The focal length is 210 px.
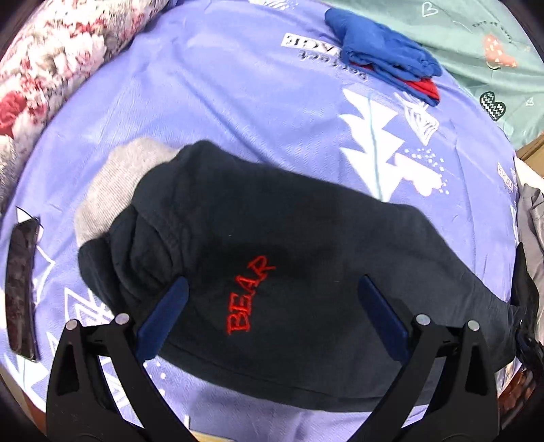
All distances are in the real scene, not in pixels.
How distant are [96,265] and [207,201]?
0.082 metres

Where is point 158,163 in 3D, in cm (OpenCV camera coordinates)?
(-7.4, -3.5, 11.9)

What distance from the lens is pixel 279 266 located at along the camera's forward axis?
13.4 cm

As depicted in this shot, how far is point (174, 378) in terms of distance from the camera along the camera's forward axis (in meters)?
0.100

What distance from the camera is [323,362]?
11.5cm

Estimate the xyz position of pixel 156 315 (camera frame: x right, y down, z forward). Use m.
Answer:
(-0.047, 0.040, 0.069)

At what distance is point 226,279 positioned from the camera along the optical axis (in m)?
0.124

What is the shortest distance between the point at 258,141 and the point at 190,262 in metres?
0.116

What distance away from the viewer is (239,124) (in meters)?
0.178

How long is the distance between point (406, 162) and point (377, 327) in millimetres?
207

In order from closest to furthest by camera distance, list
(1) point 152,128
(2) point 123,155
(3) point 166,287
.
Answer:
1. (3) point 166,287
2. (2) point 123,155
3. (1) point 152,128

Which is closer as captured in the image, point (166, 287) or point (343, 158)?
point (166, 287)

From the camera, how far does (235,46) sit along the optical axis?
0.679 ft

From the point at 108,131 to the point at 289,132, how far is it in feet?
0.624

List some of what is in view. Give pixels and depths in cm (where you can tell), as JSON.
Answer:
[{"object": "lilac printed sheet", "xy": [238, 102], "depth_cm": 18.6}, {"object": "floral quilt", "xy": [58, 58]}, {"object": "dark pants", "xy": [289, 245], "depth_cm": 13.9}, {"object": "green sheet", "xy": [476, 44]}]

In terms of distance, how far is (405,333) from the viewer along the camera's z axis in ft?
0.193

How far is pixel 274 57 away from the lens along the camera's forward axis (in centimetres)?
21.0

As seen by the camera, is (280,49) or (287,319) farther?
(280,49)
